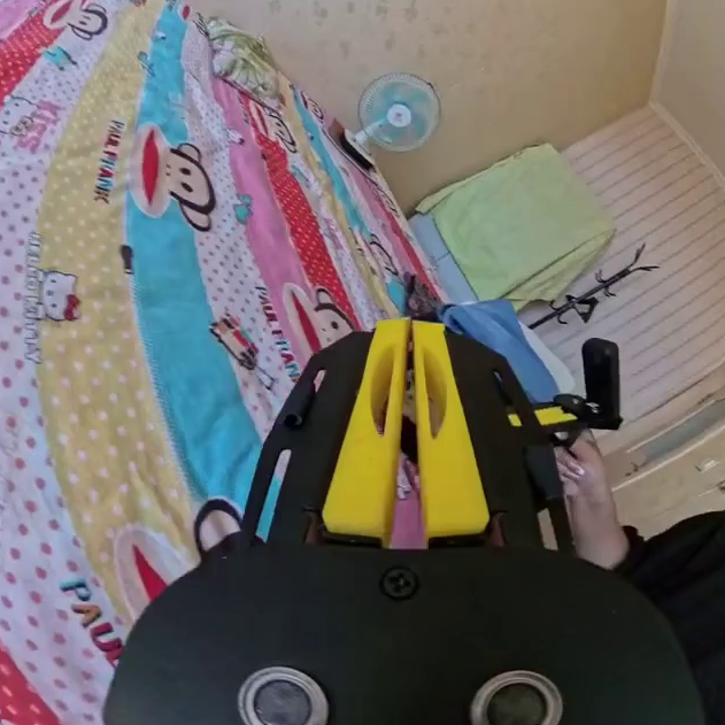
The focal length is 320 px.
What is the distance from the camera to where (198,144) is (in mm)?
444

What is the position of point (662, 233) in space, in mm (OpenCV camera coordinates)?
(2274, -961, 1641)

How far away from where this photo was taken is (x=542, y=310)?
6.737 feet

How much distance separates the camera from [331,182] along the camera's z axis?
864 millimetres

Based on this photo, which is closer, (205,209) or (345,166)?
(205,209)

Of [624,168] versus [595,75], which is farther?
[624,168]

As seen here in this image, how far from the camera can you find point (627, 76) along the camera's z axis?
1.208 metres

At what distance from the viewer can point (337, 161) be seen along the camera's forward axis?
100.9cm

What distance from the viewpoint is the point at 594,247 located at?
1.740 metres

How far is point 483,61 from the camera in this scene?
1.120 metres

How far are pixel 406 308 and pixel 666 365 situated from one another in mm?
2328

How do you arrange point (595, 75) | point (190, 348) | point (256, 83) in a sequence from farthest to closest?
point (595, 75) > point (256, 83) > point (190, 348)

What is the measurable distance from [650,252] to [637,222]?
26.3 centimetres

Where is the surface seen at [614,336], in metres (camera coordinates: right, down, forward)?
(1.810, -0.161, 1.874)

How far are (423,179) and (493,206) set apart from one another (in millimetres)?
541

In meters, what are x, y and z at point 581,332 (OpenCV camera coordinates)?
(1.582, -0.195, 1.984)

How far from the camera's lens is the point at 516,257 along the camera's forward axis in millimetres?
1956

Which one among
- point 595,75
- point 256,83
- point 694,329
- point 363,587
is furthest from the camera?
point 694,329

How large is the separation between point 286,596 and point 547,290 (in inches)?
92.04

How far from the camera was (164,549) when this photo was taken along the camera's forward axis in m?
0.188

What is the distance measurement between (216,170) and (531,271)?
2.039 meters

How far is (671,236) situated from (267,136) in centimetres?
279.7
